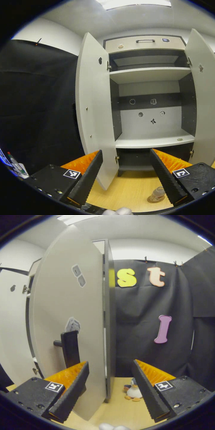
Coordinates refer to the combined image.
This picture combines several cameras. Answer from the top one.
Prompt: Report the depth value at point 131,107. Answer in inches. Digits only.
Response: 26.9

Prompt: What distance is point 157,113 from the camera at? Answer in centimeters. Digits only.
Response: 62.0

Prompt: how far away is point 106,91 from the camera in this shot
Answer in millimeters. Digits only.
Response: 436

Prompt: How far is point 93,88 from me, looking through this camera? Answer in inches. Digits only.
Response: 12.8

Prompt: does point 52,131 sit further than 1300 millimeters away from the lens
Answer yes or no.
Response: no

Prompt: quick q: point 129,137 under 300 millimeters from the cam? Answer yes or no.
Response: no

